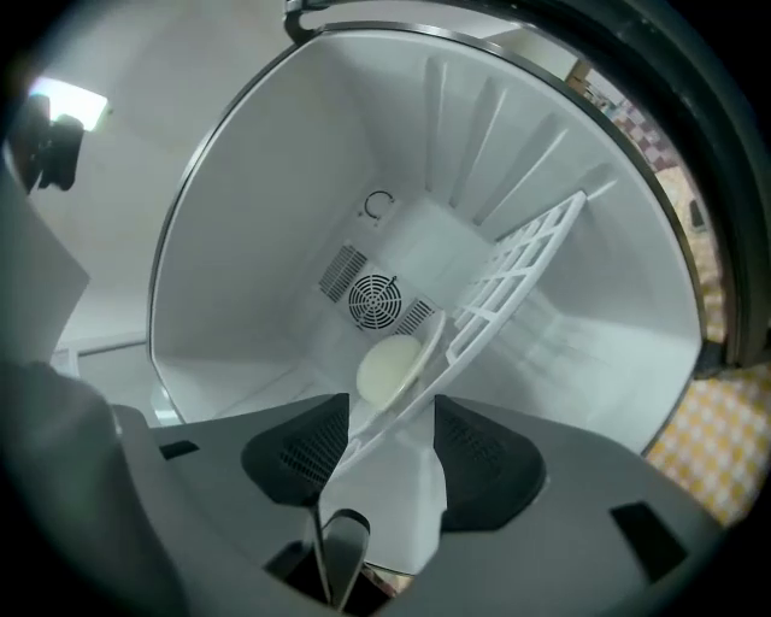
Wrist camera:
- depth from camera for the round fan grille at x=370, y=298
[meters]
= 0.27
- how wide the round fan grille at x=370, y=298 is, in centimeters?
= 8
